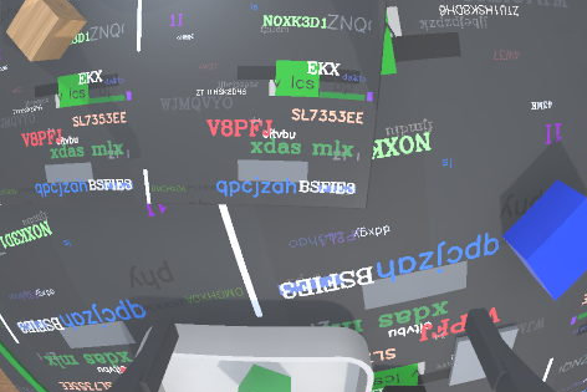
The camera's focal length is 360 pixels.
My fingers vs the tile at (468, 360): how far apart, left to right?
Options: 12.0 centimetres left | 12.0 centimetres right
12.0 centimetres right

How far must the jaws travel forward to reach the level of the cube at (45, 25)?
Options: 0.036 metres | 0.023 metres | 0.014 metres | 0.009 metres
0.036 metres

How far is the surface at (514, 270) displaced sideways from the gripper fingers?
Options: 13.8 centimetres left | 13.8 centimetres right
13.8 centimetres right

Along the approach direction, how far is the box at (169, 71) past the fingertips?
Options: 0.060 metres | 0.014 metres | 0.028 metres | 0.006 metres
0.060 metres

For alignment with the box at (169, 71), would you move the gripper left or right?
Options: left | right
left

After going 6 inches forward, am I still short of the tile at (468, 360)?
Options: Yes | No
No

